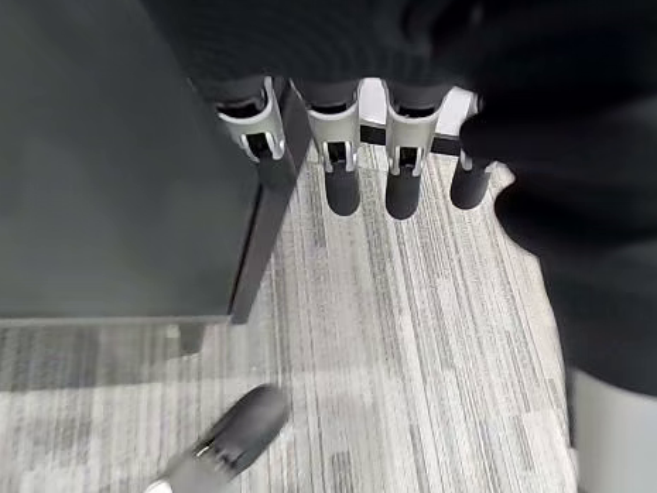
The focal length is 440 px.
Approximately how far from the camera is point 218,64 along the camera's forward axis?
9.3 cm

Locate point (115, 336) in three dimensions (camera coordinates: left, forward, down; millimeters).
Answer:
(273, 609, 119)

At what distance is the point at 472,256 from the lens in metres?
0.871

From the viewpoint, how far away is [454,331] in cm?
78.1

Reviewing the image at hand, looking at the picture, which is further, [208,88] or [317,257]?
[317,257]

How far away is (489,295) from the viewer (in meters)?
0.844

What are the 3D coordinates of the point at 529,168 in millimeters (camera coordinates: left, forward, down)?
(-28, 59, -11)

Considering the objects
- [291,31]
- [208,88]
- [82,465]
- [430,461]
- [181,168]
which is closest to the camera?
[291,31]

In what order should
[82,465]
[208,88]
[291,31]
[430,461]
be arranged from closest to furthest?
1. [291,31]
2. [208,88]
3. [82,465]
4. [430,461]

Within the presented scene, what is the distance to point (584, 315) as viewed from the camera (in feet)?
0.191

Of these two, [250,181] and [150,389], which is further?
[150,389]

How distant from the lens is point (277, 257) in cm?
72.5

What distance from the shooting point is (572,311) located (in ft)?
0.198

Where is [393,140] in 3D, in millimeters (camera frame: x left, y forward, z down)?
(-24, 165, -39)

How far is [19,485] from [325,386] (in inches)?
14.44

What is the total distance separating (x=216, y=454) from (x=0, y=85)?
0.517m

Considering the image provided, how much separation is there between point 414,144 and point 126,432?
1.820 feet

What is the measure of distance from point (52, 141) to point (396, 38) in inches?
7.37

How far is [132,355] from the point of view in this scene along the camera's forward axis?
605 millimetres

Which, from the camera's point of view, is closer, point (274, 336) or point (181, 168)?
point (181, 168)

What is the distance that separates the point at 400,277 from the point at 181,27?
72.9 centimetres

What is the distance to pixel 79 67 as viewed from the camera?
17.8 centimetres

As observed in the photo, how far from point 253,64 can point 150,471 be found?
1.934 ft
